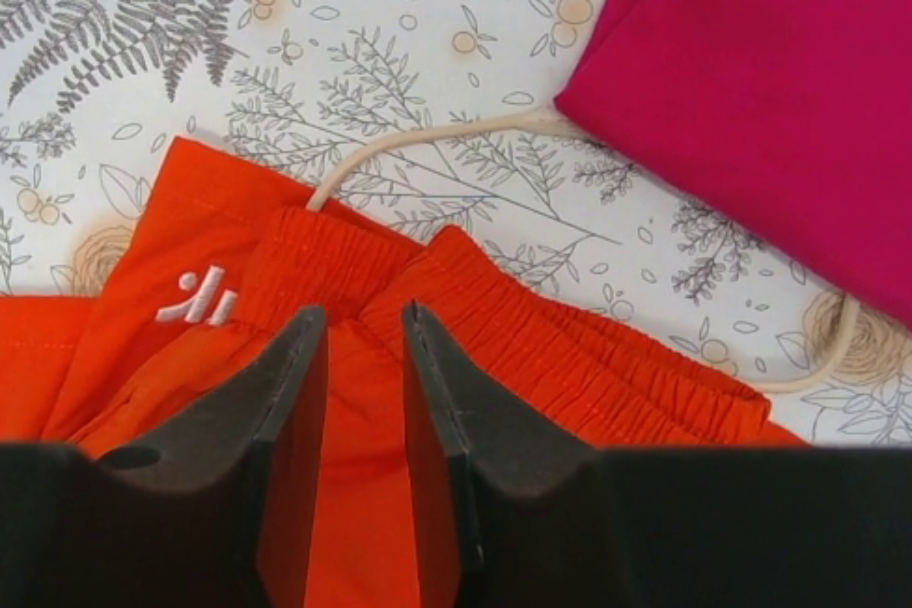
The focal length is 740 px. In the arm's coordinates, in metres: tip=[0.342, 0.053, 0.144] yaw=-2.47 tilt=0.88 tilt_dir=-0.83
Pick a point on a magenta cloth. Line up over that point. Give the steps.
Magenta cloth: pixel (773, 62)
Spot straight below the gripper: (392, 287)
Gap right in the image ≈ 0.127 m
Gap up in the image ≈ 0.075 m
Image right, in the arm's axes = (cos(yaw), sin(yaw)) = (cos(-2.47), sin(-2.47)) = (-0.783, -0.622)
Image up, in the arm's axes = (-sin(yaw), cos(yaw)) = (0.622, -0.783)
Move = gap right × image right + gap up × image up = 0.127 × (-0.783, -0.622) + 0.075 × (0.622, -0.783) = (-0.053, -0.138) m
Goal = tip + move = (0.342, 0.053) + (-0.053, -0.138) = (0.289, -0.085) m
Distance to move = √((-0.053)² + (-0.138)²) = 0.148 m
Lined up before moving (within 0.02 m)? 0.148 ≥ 0.02, so no
